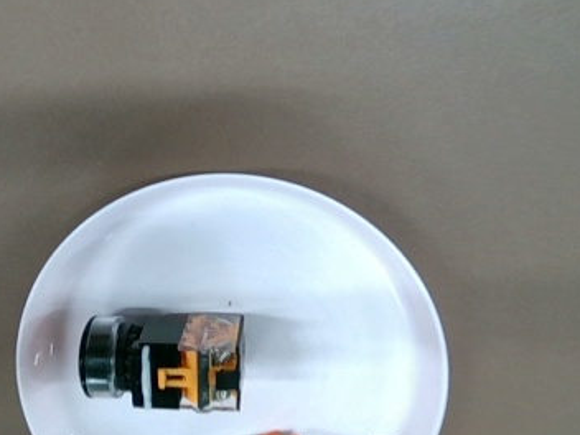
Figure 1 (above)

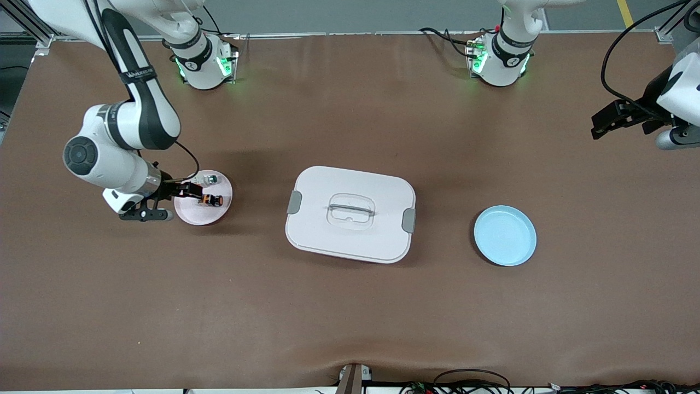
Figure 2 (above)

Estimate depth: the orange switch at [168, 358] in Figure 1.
24.8 centimetres
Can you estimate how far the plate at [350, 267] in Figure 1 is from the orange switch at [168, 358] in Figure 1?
8.4 centimetres
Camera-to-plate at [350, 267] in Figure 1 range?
27.3 centimetres
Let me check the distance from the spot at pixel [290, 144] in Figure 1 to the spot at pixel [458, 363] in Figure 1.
12.4 centimetres
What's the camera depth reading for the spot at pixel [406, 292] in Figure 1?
27.1 centimetres
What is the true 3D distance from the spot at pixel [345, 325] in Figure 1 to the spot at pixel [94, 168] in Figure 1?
12.7 centimetres
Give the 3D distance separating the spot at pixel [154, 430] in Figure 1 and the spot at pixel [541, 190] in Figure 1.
20.0 centimetres
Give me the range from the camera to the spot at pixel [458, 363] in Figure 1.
29.2 centimetres
